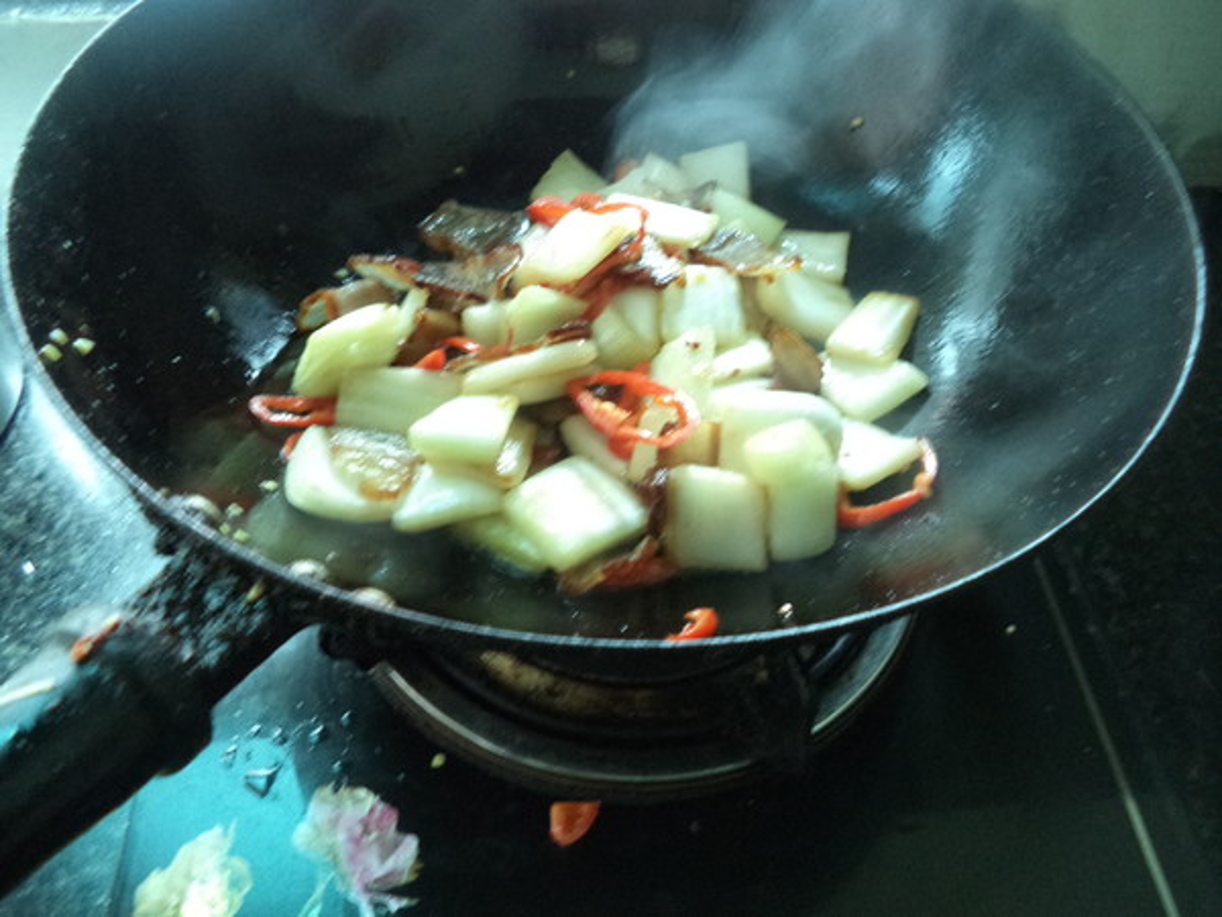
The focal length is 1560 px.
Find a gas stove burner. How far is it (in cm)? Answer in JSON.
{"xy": [642, 716], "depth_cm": 42.7}
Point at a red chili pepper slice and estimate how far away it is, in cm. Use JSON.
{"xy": [630, 406], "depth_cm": 46.0}
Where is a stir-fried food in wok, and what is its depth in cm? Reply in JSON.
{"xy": [605, 382], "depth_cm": 46.1}
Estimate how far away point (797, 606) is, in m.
0.419
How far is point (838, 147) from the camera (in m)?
0.522
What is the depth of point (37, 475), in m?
0.496
